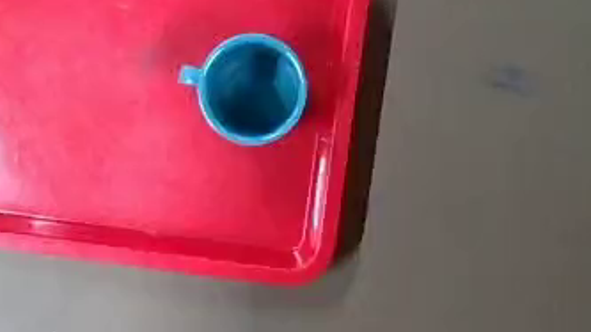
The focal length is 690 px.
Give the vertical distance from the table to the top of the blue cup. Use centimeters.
Its top is 6.1 centimeters up.

